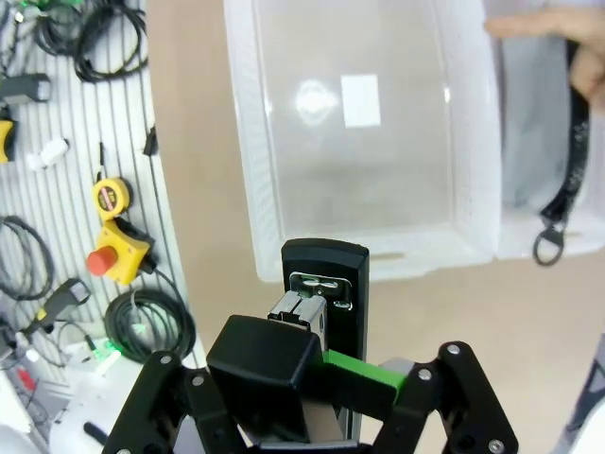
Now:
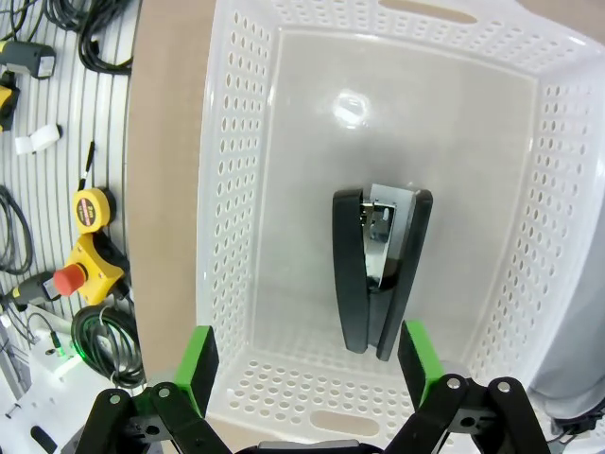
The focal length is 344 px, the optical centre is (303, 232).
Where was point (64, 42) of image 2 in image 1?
[56, 67]
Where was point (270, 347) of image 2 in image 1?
[299, 230]
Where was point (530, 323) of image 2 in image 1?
[481, 132]
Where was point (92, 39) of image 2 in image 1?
[85, 57]
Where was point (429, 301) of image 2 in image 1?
[407, 153]
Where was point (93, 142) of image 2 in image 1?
[101, 143]
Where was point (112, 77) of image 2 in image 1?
[110, 84]
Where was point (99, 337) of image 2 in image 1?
[133, 326]
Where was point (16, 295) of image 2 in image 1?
[42, 317]
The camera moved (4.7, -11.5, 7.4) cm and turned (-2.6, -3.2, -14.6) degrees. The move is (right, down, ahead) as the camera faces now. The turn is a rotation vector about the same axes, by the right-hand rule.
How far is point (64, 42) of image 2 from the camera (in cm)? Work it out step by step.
Same point in image 1: (56, 67)
Lens distortion: too large to triangulate
Depth by eye ≈ 37.6 cm
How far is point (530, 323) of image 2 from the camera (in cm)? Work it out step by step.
Same point in image 1: (481, 132)
Lens distortion: too large to triangulate
Depth by eye ≈ 18.2 cm
